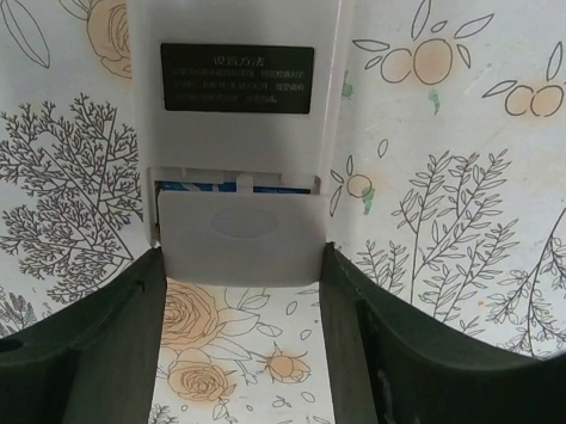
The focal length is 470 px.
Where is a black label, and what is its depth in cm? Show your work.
Position in the image: (207, 78)
Edges: (163, 76), (311, 81)
Span in pixels = sqrt((311 - 163)**2 + (81 - 76)**2) = 148 px
Physical span ~ 3.6 cm
Distance = focal length * physical span / span in pixels = 470 * 3.6 / 148 = 11.4 cm
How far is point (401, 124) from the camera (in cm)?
14.0
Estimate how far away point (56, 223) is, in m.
0.162
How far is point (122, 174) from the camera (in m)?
0.151
